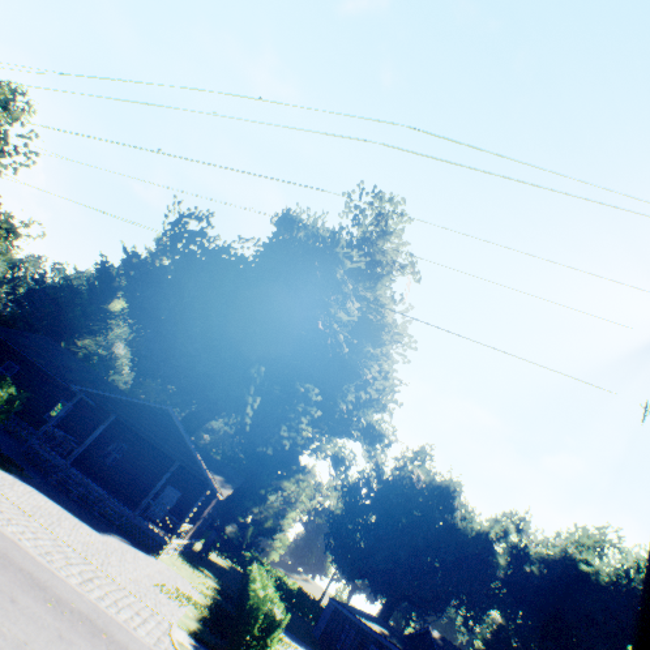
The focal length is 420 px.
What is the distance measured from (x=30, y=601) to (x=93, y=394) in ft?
63.0

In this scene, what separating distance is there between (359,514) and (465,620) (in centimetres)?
1694

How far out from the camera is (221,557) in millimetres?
50171

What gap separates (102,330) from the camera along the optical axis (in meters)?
49.9

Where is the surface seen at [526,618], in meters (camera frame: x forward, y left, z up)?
(38.20, -19.09, -27.64)

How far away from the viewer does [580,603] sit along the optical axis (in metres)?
34.0

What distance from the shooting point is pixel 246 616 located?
1675 centimetres

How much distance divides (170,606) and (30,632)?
9.75 meters

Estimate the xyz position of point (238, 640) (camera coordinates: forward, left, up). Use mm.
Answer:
(15642, 3098, -11518)

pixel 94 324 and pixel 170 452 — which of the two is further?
pixel 94 324

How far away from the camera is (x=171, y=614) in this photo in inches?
638

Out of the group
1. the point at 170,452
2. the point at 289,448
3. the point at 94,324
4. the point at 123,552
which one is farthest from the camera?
the point at 94,324

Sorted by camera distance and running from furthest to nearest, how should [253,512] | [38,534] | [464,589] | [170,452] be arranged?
[464,589], [253,512], [170,452], [38,534]

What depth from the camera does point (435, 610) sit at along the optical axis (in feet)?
183

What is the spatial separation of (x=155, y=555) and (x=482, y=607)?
32.8 m

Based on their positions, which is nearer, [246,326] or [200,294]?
[246,326]

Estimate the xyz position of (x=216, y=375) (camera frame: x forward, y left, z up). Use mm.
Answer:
(34221, 8563, -4040)

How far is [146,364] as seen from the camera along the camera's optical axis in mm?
46122

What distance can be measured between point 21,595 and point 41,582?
1.44m

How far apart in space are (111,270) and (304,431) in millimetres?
28107

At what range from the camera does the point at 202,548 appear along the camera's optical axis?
37.5 metres

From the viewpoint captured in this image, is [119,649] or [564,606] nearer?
[119,649]

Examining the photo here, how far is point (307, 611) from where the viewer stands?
2058 inches
